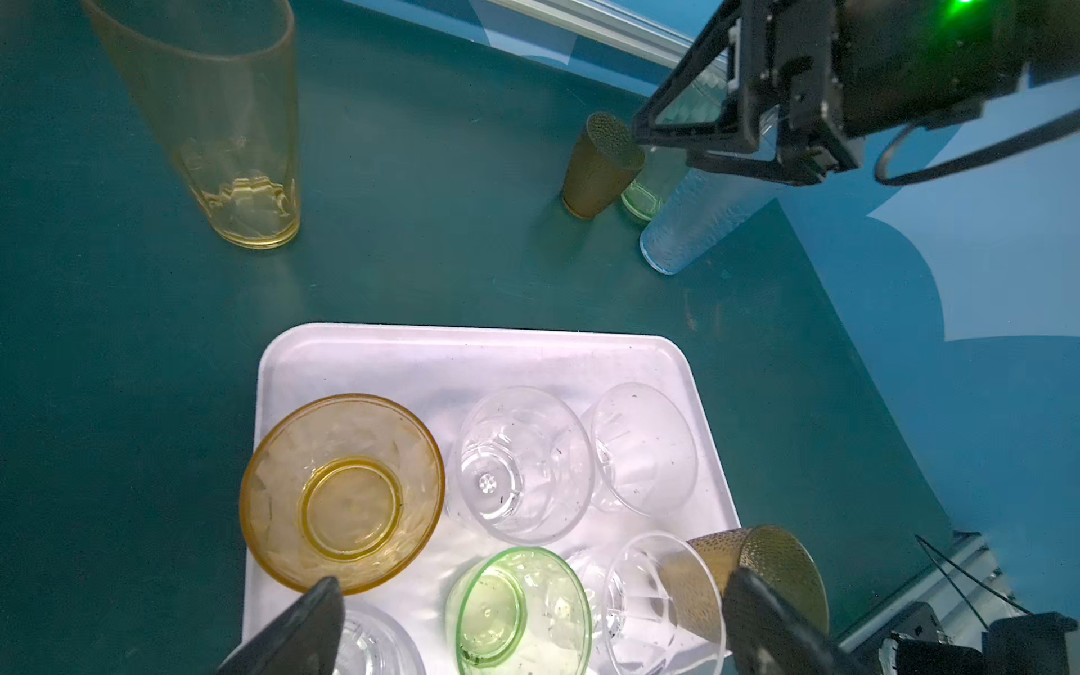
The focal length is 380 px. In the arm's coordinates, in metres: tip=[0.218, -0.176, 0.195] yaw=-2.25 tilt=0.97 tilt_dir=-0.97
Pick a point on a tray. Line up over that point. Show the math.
Tray: at (433, 369)
Going straight down, the gripper lands at: (420, 577)
Error right in the picture ≈ -0.007 m, ignoring height (the point only appears right of the landing spot because of the viewpoint)
Error up in the picture ≈ 0.132 m
Picture right, in the arm's axes = (cos(yaw), sin(yaw)) = (cos(-2.25), sin(-2.25)) = (-0.628, -0.778)
Picture up, in the arm's axes = (-sin(yaw), cos(yaw)) = (0.778, -0.628)
Move = error right × picture right + error up × picture up = -0.007 × (-0.628, -0.778) + 0.132 × (0.778, -0.628) = (0.107, -0.077) m
New position = tip + move = (0.218, -0.176) + (0.107, -0.077) = (0.325, -0.253) m
Length of the move = √(0.107² + (-0.077)²) = 0.132 m
Lined up before moving (within 0.02 m)? 0.132 ≥ 0.02, so no
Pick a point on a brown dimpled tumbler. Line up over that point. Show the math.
Brown dimpled tumbler: at (609, 158)
Going straight down, the gripper lands at: (420, 577)
Error right in the picture ≈ 0.127 m
Error up in the picture ≈ 0.336 m
Picture right, in the arm's axes = (cos(yaw), sin(yaw)) = (cos(-2.25), sin(-2.25)) = (-0.628, -0.778)
Picture up, in the arm's axes = (-sin(yaw), cos(yaw)) = (0.778, -0.628)
Move = error right × picture right + error up × picture up = 0.127 × (-0.628, -0.778) + 0.336 × (0.778, -0.628) = (0.182, -0.310) m
New position = tip + move = (0.218, -0.176) + (0.182, -0.310) = (0.400, -0.486) m
Length of the move = √(0.182² + (-0.310)²) = 0.359 m
Lined up before moving (within 0.02 m)? 0.359 ≥ 0.02, so no
